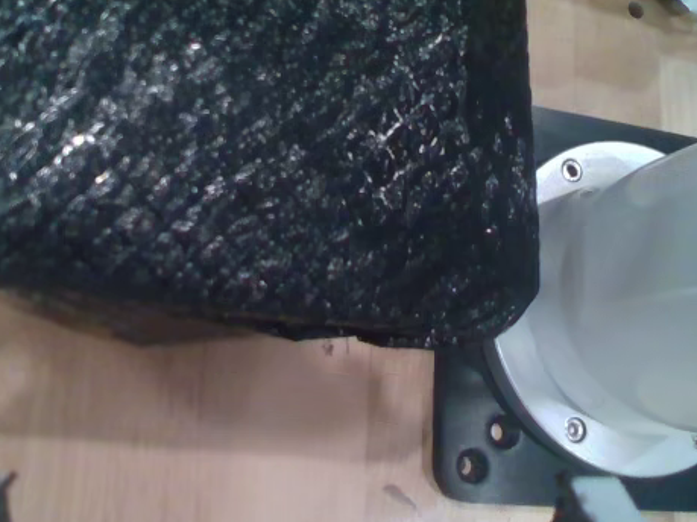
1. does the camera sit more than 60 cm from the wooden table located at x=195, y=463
No.
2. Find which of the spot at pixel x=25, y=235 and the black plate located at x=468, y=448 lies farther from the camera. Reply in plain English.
Out of the spot at pixel x=25, y=235 and the black plate located at x=468, y=448, the one further from the camera is the black plate located at x=468, y=448.
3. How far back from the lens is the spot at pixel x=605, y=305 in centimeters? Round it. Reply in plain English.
The distance from the camera to the spot at pixel x=605, y=305 comes out to 30 cm.
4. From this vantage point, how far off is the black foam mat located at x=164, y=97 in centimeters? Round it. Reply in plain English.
The range from the camera to the black foam mat located at x=164, y=97 is 20 cm.
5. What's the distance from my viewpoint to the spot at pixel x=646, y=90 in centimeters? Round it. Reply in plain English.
In this image, the depth of the spot at pixel x=646, y=90 is roughly 39 cm.
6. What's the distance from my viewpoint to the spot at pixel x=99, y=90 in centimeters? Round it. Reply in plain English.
The image puts the spot at pixel x=99, y=90 at a depth of 20 cm.
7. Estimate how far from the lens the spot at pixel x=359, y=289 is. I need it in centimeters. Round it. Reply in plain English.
Along the camera's viewing axis, the spot at pixel x=359, y=289 is 21 cm out.
